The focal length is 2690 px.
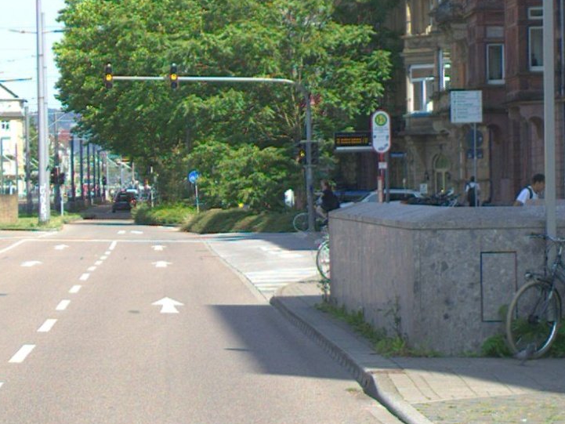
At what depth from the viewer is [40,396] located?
20.3 m

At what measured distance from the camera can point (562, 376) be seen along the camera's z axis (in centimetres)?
2144

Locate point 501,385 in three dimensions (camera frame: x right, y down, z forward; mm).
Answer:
(1683, 1323, 20723)

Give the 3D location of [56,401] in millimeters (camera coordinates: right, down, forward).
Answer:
(-1669, 1389, 19788)

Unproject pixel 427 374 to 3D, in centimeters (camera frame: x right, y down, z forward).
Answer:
(114, 127, 2125)

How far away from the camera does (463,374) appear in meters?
21.2

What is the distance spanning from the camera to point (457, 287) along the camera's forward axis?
947 inches

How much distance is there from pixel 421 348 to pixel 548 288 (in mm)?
1378

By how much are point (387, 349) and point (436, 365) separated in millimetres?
2240

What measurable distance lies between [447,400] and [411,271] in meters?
7.38

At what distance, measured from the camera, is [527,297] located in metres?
24.1

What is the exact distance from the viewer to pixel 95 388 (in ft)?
69.2

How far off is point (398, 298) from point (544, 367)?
6.21 metres

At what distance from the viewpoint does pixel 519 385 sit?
20779 mm

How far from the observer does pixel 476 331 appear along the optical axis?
947 inches

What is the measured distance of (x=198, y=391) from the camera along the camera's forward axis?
20.8 meters
